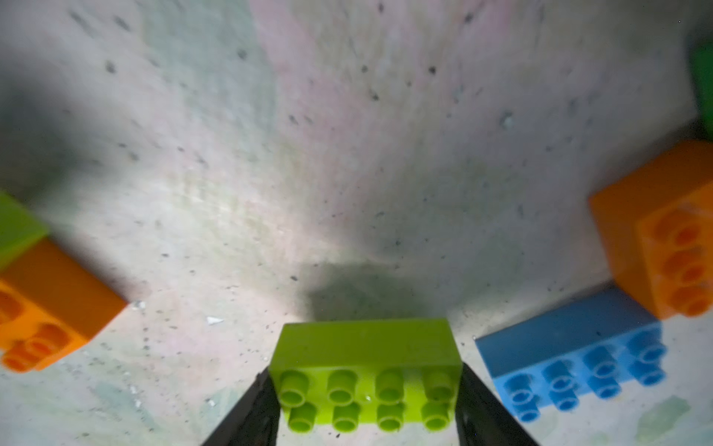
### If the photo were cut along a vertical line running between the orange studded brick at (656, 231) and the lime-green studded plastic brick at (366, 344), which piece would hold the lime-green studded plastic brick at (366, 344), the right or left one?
Left

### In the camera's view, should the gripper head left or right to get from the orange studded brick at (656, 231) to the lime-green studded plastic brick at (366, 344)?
Left

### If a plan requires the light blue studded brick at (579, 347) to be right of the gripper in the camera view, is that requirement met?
Yes

